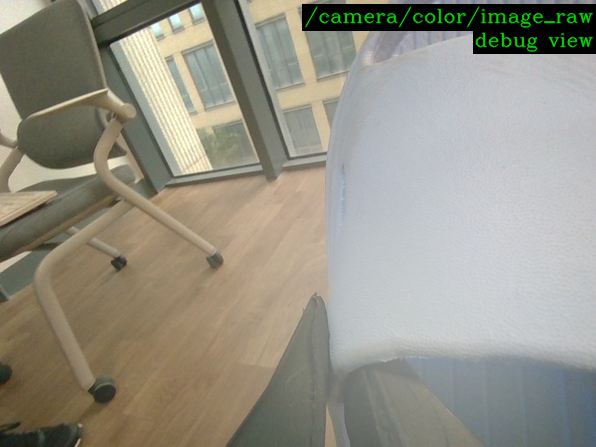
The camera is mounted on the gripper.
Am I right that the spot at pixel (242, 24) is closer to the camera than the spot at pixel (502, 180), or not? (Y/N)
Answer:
N
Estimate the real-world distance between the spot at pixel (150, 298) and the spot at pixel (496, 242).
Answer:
51 inches
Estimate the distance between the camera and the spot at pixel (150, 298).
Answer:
48 inches
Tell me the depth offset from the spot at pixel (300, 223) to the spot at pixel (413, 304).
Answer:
-51 inches
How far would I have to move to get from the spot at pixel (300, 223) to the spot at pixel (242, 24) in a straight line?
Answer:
35 inches
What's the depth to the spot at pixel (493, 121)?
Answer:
3 inches
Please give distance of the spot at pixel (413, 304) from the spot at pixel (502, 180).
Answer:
1 inch
